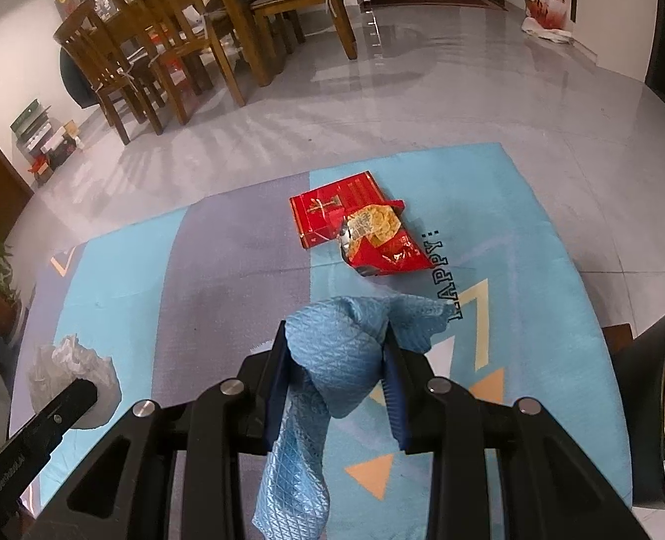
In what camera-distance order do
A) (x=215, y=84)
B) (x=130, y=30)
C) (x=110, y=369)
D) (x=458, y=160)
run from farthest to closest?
(x=215, y=84)
(x=130, y=30)
(x=458, y=160)
(x=110, y=369)

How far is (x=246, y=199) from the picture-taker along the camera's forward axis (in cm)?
35.4

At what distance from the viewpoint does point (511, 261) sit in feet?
0.789

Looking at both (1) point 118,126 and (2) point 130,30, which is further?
(1) point 118,126

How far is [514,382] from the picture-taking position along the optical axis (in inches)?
7.52

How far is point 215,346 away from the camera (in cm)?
26.1

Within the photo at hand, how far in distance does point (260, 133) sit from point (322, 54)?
34.18 inches

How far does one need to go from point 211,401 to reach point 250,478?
0.180 meters

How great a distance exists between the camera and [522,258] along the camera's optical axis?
0.239 metres

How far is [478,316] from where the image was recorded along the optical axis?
225 mm

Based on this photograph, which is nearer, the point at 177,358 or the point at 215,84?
the point at 177,358

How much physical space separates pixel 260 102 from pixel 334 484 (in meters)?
1.432

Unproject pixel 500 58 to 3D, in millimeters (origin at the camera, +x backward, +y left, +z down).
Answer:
(-1119, -871, -1079)

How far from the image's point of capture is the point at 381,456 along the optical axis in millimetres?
187

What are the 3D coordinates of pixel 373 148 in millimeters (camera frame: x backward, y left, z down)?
(-864, -122, -364)

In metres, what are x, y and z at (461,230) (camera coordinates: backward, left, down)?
(-0.268, -0.121, -0.036)

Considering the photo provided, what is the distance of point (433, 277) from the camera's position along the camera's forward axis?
0.824ft

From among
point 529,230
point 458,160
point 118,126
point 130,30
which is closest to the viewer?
point 529,230

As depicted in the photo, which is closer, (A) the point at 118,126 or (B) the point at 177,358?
(B) the point at 177,358

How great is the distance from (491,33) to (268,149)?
1.769 meters

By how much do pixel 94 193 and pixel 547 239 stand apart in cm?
186.5

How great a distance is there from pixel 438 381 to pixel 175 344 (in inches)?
10.60

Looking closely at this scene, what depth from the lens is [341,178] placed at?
0.337m
